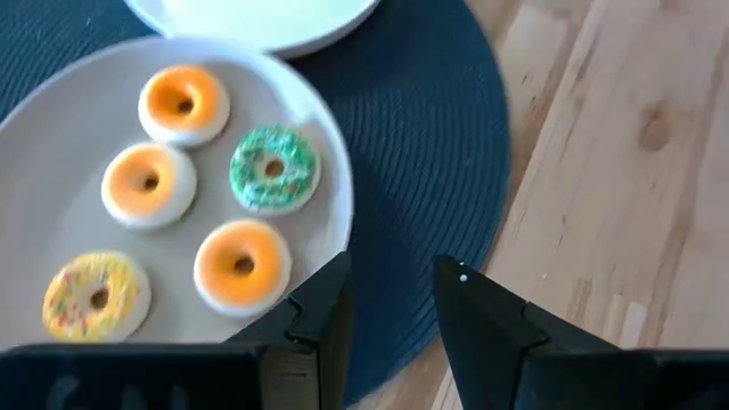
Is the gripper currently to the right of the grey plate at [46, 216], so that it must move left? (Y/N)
Y
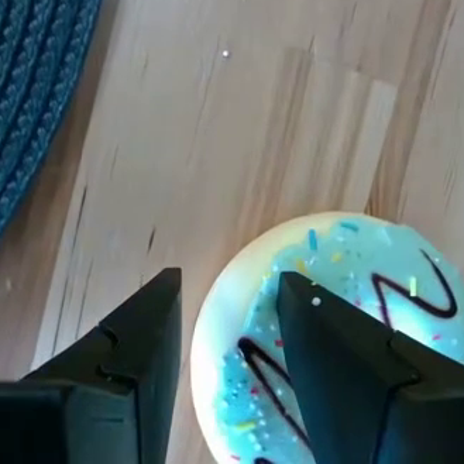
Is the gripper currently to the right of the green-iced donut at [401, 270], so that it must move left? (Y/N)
N
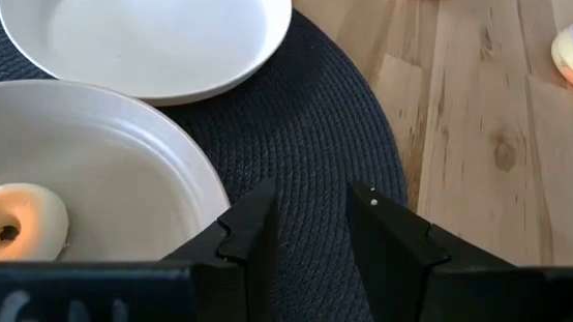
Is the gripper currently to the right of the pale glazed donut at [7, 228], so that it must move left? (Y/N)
Y
